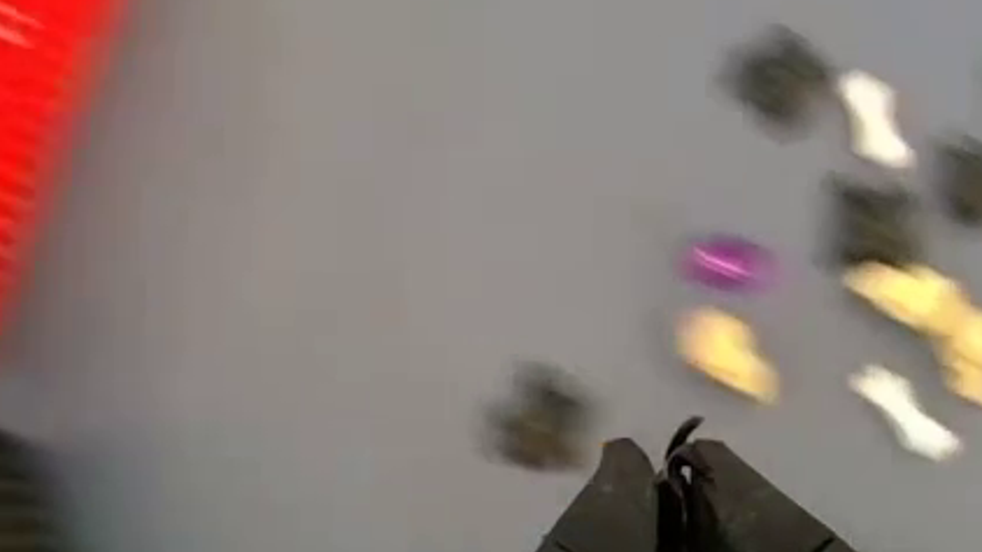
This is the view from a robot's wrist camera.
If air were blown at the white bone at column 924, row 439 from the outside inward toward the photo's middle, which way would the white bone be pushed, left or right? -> Left.
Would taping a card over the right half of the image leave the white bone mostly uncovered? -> No.
